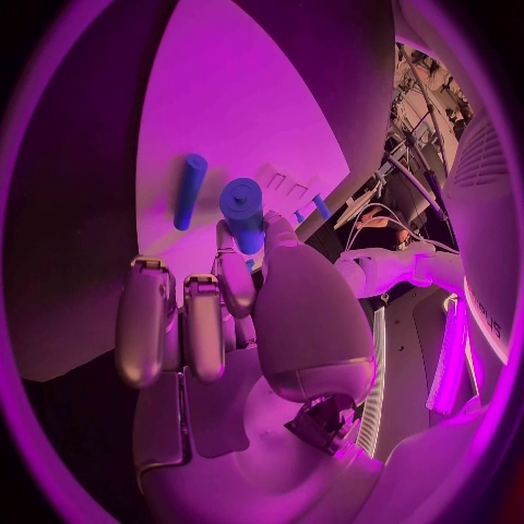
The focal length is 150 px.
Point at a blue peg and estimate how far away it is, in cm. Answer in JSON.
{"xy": [189, 191], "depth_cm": 8.5}
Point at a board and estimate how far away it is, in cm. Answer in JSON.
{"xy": [251, 98], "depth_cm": 7.2}
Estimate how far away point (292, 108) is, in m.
0.09
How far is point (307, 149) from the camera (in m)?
0.15
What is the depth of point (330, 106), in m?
0.11
